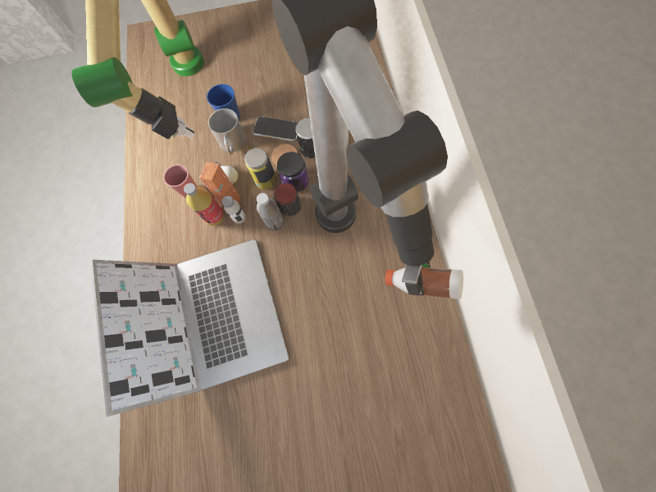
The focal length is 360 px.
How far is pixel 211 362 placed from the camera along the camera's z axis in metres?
0.934

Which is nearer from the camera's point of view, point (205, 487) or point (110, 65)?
point (110, 65)

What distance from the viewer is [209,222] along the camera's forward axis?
1052mm

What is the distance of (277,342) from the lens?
36.99 inches

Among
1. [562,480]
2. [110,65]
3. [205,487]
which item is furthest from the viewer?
[205,487]

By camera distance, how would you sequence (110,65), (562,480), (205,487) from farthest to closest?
(205,487) > (110,65) > (562,480)

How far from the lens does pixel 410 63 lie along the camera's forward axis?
3.286 ft

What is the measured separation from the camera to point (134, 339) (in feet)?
2.769

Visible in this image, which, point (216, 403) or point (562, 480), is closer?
point (562, 480)

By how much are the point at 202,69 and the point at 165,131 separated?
0.488 m

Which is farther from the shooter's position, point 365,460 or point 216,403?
point 216,403

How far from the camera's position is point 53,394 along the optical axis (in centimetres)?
174.5

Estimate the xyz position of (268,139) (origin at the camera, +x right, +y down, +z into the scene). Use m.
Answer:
(-0.194, -0.347, 1.161)

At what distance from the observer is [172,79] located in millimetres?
1269

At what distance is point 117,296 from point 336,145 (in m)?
0.641

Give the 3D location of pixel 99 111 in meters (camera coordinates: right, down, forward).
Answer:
(-1.477, -0.872, 2.299)

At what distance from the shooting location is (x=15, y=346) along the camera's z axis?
1834 millimetres

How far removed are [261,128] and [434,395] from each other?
0.944 meters

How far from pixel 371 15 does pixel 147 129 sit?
1038mm

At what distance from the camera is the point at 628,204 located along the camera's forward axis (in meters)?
1.872

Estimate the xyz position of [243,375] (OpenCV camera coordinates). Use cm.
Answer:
(-21.9, 33.6, 91.9)

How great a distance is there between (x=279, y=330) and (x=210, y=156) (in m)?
0.610

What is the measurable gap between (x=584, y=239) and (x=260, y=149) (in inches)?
68.39
